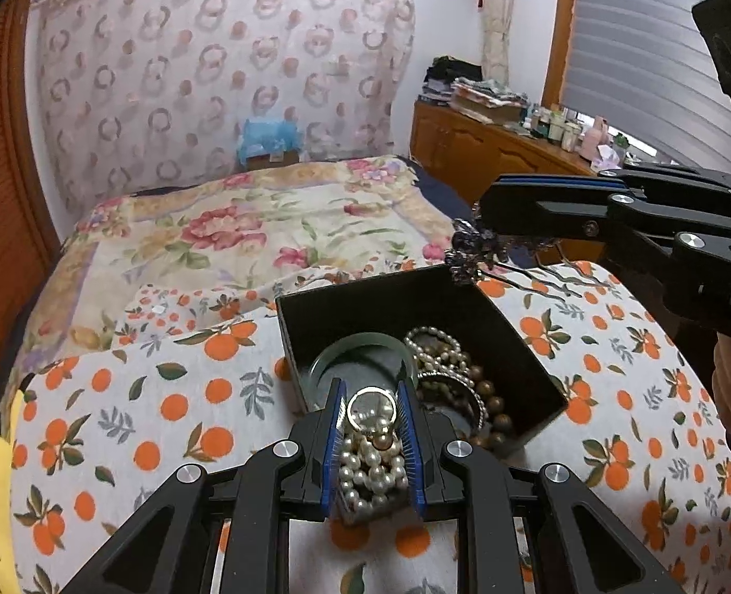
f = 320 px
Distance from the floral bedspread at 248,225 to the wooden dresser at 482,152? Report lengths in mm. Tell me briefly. Approximately 1292 millimetres.
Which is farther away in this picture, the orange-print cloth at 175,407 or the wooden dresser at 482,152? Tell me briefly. The wooden dresser is deeper.
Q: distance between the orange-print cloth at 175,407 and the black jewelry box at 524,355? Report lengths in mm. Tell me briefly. That's roughly 227 millimetres.
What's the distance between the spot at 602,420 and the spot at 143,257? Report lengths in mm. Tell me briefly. Approximately 1041 millimetres.
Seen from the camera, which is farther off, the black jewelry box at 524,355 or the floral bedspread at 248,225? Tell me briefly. The floral bedspread, I'd say.
